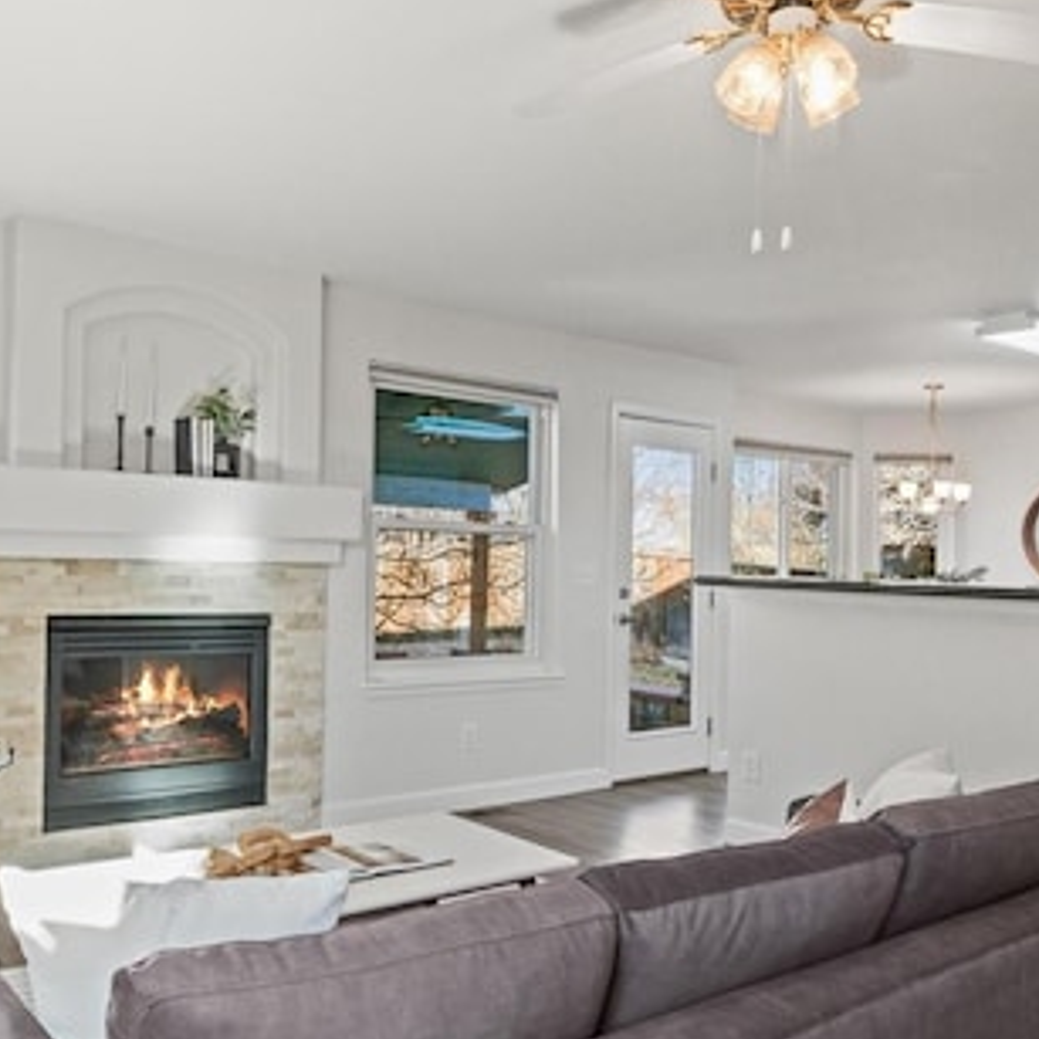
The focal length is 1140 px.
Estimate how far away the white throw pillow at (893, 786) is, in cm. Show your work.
Endpoints: (840, 810), (961, 778)
True size: about 29.0 cm
Size in pixels = sqrt((961 - 840)^2 + (810 - 778)^2) = 125 px
Depth = focal length * true size / size in pixels = 1140 * 29.0 / 125 = 264.5 cm
